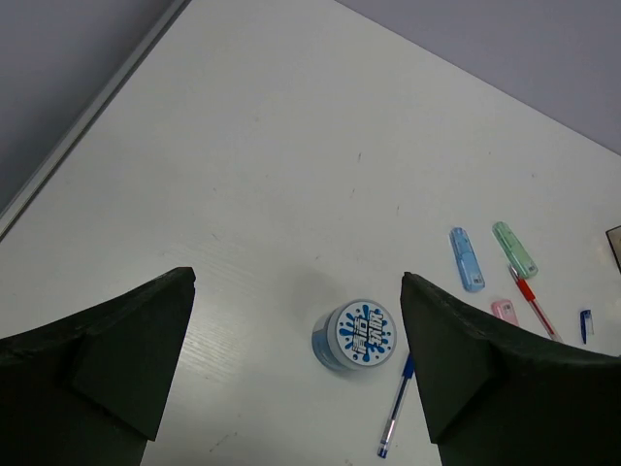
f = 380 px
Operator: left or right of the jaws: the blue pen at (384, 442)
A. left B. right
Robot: B.
